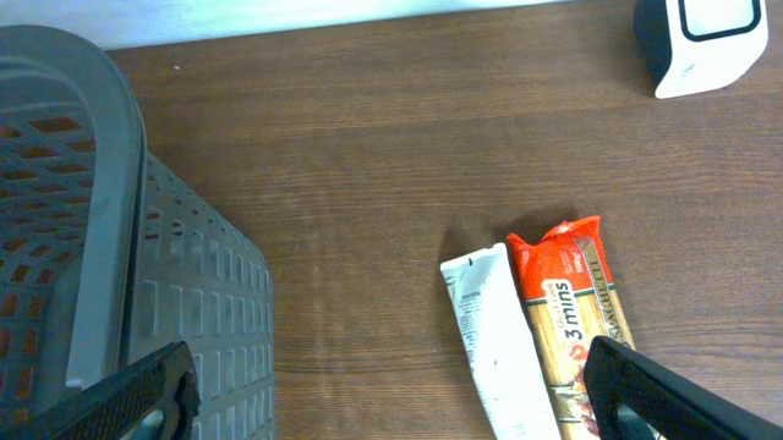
required lateral move for the grey basket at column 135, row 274: left
the grey basket approach depth from the jaw tips (mm): 53
